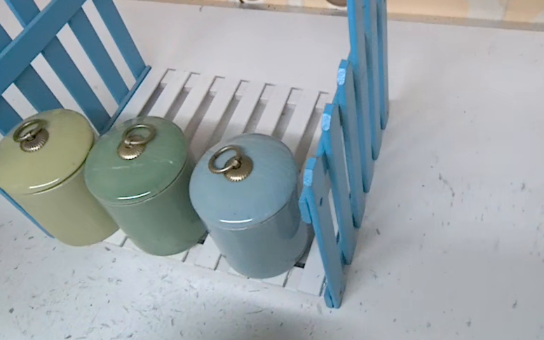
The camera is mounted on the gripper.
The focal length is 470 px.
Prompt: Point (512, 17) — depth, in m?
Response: The camera is 0.557 metres from point (512, 17).

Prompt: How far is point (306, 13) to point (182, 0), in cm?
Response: Roughly 18.8 centimetres in a straight line.

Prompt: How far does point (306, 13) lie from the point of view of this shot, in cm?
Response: 63.5 centimetres.

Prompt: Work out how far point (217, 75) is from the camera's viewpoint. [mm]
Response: I'd say 586 millimetres.

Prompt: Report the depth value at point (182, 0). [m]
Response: 0.701 metres from the camera.

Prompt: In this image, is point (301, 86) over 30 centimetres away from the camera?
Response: yes

